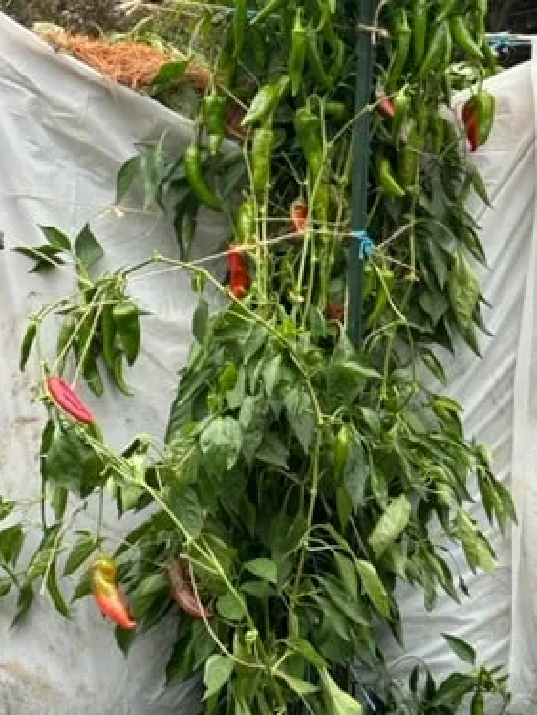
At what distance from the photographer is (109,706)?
8.05 ft

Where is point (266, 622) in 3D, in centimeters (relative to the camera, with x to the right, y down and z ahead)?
(0, 53, 227)

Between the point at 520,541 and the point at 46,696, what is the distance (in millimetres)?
1186

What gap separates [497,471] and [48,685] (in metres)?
1.20

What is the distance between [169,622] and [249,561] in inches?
13.3

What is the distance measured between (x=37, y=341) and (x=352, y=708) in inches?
38.2

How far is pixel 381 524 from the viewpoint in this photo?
2.24 metres

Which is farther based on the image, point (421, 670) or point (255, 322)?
point (421, 670)

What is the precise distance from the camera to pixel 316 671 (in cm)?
234

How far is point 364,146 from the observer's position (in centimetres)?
232

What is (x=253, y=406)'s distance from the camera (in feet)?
6.94

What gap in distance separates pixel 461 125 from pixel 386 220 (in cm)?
33

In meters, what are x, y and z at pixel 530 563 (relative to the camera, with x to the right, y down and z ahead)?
(0.65, 0.51, 2.78)

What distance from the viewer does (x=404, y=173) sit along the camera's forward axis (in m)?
2.44

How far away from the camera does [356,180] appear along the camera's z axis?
232 cm

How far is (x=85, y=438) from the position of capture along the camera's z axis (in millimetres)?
2179

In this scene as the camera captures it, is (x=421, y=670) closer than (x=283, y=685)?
No

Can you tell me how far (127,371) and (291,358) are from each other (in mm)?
500

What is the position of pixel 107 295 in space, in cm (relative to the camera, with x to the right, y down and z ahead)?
(-33, -13, 236)

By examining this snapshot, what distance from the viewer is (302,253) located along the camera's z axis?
2332 millimetres

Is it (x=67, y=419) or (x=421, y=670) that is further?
(x=421, y=670)
